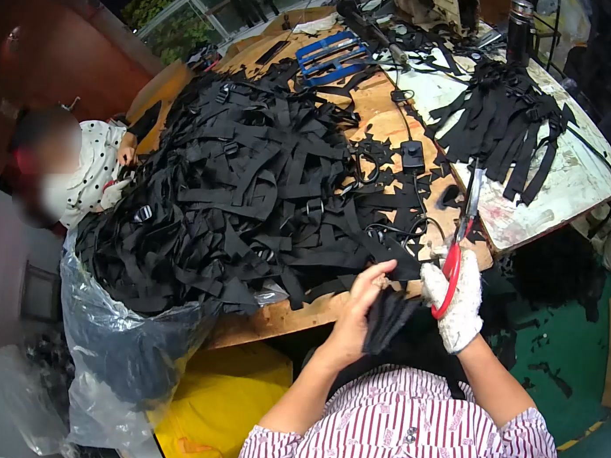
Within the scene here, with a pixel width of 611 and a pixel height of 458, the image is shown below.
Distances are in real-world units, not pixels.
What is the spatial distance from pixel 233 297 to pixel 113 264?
0.272 meters

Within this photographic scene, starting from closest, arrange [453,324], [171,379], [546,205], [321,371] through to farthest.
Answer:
1. [453,324]
2. [321,371]
3. [546,205]
4. [171,379]

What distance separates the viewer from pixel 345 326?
331 millimetres

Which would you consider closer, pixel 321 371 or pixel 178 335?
pixel 321 371

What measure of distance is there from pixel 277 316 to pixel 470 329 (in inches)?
15.17

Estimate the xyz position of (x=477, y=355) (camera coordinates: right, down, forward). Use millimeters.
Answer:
(231, 168, 282)

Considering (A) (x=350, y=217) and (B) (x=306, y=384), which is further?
(A) (x=350, y=217)

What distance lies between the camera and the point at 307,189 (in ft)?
1.818

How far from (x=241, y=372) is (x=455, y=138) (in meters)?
1.014

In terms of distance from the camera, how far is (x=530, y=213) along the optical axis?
15.43 inches

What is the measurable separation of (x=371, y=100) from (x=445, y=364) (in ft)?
2.129

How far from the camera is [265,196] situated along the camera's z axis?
0.502 metres

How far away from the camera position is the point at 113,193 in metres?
0.860

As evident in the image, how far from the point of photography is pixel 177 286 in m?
0.457

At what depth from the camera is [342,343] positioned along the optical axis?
1.074 ft

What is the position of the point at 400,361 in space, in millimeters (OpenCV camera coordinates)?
(182, 253, 455)

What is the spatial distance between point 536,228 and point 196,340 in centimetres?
74.3

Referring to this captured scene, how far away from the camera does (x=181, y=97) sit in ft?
3.637

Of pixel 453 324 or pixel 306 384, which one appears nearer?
pixel 453 324

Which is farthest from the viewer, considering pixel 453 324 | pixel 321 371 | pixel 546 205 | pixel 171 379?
pixel 171 379

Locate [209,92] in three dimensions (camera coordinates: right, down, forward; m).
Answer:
(-0.266, -0.381, 0.652)

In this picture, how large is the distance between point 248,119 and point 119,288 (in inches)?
18.18

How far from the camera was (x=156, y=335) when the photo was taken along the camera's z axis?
438 millimetres
